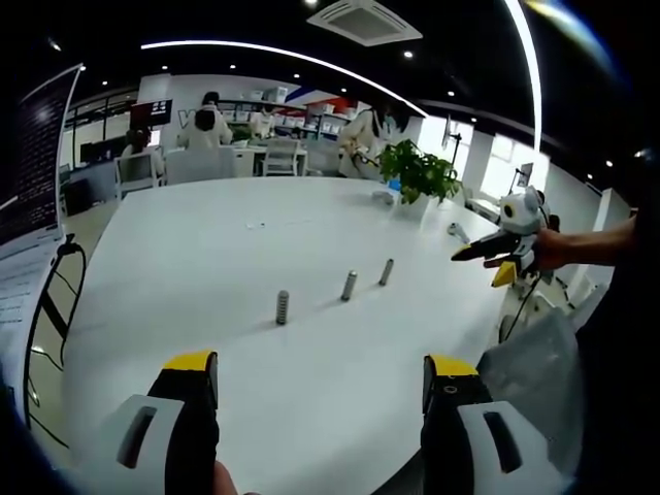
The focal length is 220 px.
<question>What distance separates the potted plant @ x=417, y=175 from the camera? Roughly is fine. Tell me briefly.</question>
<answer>The potted plant @ x=417, y=175 sits 79 centimetres from the camera.</answer>
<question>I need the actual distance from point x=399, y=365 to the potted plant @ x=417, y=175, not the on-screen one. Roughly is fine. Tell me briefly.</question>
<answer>The distance separating point x=399, y=365 and the potted plant @ x=417, y=175 is roughly 76 centimetres.</answer>
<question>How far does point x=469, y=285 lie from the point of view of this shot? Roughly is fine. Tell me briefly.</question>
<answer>The camera sees point x=469, y=285 at a depth of 50 centimetres.</answer>
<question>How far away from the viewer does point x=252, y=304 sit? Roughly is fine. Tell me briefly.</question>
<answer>The camera sees point x=252, y=304 at a depth of 33 centimetres.</answer>
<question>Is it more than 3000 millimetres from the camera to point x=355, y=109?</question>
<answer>Yep</answer>
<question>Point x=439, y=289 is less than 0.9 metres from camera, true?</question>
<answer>Yep</answer>
